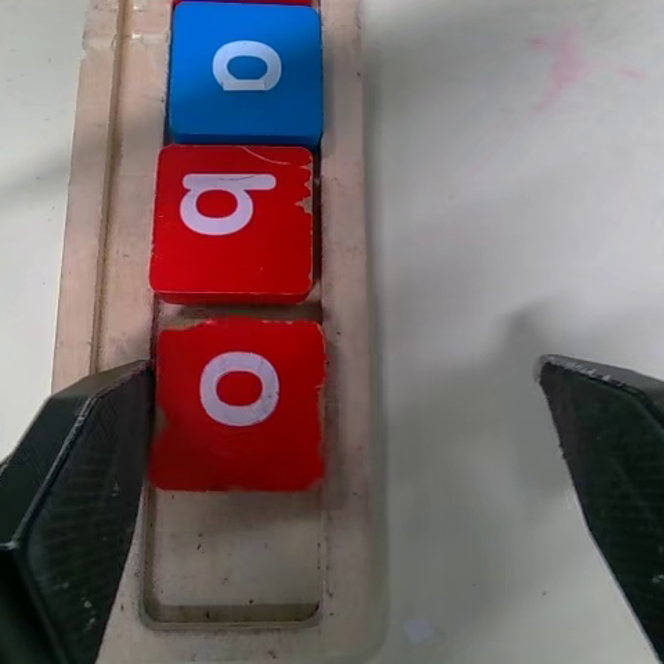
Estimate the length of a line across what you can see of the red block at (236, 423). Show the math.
Actual size ~ 3.1 cm
Endpoints: (235, 488), (238, 318)
Size in the image = sqrt((238 - 235)**2 + (488 - 318)**2) = 170 px
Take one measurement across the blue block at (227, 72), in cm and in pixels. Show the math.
Actual size ~ 3.2 cm
Endpoints: (170, 71), (321, 76)
Size in the image = sqrt((321 - 170)**2 + (76 - 71)**2) = 151 px
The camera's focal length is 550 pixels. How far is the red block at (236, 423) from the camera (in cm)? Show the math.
Depth = focal length * actual size / size in the image = 550 * 3.1 / 170 = 10.0 cm
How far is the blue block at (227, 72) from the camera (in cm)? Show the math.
Depth = focal length * actual size / size in the image = 550 * 3.2 / 151 = 11.7 cm
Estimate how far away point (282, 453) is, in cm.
9.9
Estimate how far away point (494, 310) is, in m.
0.123
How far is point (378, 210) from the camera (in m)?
0.124
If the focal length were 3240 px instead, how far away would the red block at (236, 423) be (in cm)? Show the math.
Depth = focal length * actual size / size in the image = 3240 * 3.1 / 170 = 59.1 cm
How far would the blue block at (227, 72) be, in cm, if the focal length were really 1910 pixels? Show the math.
Depth = focal length * actual size / size in the image = 1910 * 3.2 / 151 = 40.5 cm
